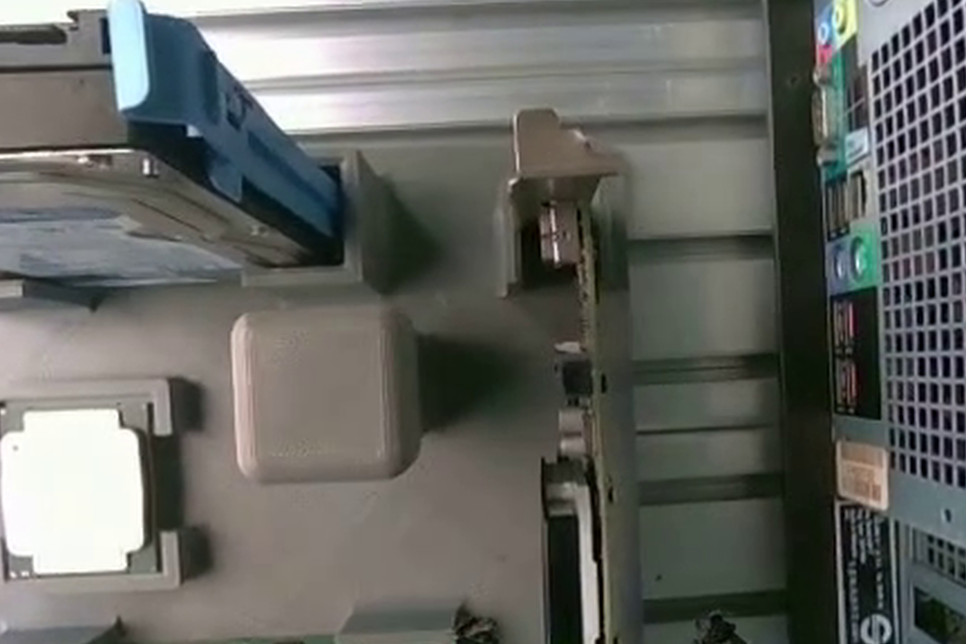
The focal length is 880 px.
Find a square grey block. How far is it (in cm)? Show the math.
Position in the image: (327, 374)
Endpoints: (236, 397), (417, 388)
Apparent size = sqrt((417 - 236)^2 + (397 - 388)^2) = 181 px
Real size: about 2.9 cm
Distance from the camera = focal length * real size / apparent size = 880 * 2.9 / 181 = 14.1 cm
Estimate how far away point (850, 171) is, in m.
0.251
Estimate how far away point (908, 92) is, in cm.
21.5
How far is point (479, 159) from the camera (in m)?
0.285
